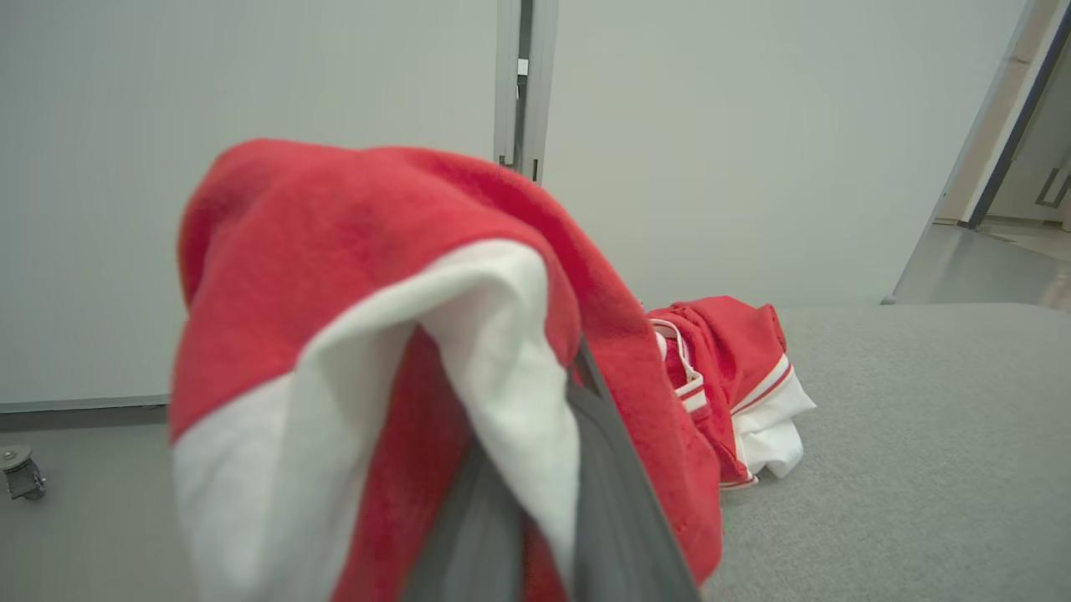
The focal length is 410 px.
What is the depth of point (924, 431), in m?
0.338
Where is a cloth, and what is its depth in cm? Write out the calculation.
Location: (719, 337)
Endpoints: (703, 299), (777, 477)
Apparent size = √((777 − 703)² + (477 − 299)²) = 193 px
True size ≈ 14.2 cm
Distance from the camera = focal length × true size / apparent size = 410 × 14.2 / 193 = 30.2 cm
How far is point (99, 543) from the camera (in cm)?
53.1
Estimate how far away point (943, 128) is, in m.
0.819
